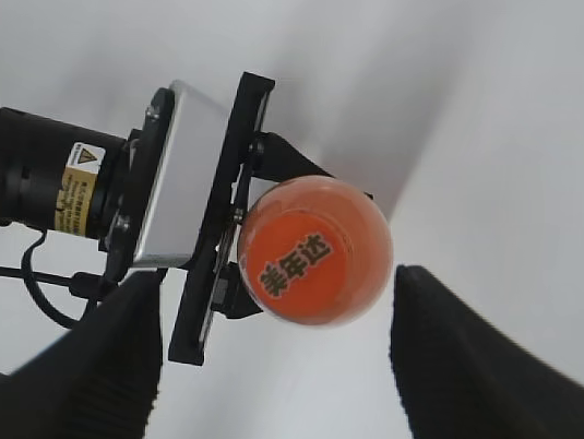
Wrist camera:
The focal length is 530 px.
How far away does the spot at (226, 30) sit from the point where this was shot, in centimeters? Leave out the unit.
40.0
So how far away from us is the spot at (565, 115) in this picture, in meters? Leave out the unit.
0.365
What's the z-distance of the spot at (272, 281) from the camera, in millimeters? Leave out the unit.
152
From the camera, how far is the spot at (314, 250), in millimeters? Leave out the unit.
150
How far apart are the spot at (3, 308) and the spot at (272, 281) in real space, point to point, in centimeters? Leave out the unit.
35.0
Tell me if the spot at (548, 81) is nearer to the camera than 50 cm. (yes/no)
yes
